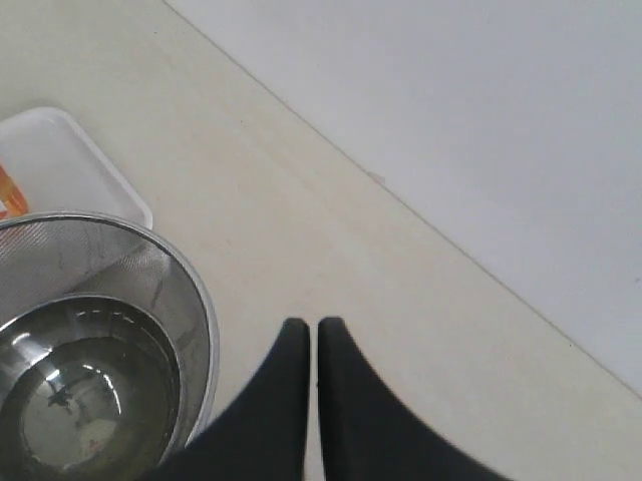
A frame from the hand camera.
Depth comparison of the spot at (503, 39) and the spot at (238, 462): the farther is the spot at (503, 39).
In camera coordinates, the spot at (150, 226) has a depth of 430 mm.
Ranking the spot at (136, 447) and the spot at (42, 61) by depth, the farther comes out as the spot at (42, 61).
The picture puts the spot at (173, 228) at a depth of 437 mm.
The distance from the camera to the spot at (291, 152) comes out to 502 mm.
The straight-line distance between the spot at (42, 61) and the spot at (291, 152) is 288 mm.
